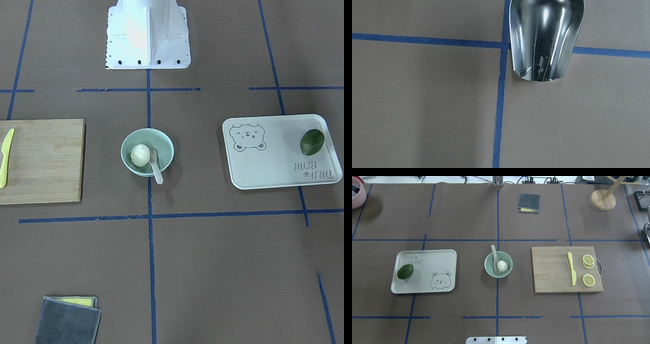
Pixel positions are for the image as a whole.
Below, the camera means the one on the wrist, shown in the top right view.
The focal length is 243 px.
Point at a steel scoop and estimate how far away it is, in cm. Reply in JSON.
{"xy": [546, 36], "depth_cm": 32.7}
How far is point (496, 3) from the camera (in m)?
0.367
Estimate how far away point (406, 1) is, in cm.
37.8
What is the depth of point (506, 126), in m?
0.358
